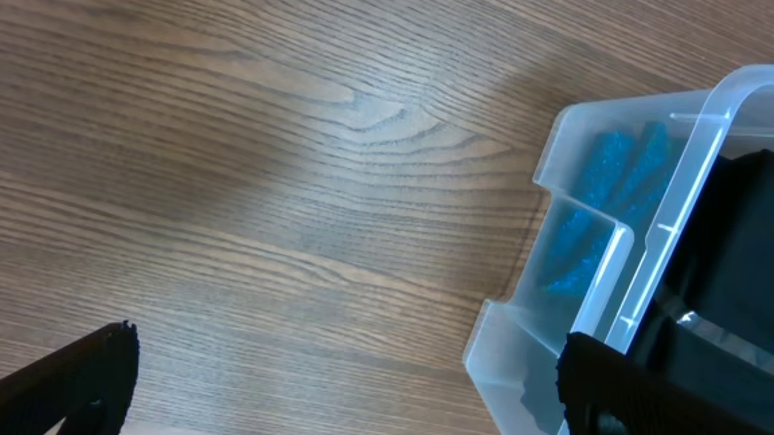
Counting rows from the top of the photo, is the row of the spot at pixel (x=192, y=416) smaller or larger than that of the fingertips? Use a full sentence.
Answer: The row number is larger for the spot at pixel (x=192, y=416).
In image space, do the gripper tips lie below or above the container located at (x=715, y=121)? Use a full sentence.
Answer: The gripper tips appear below the container located at (x=715, y=121) in the picture.
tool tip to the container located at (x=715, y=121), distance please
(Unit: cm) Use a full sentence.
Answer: The container located at (x=715, y=121) sits 21.5 centimetres from the gripper's fingertips.
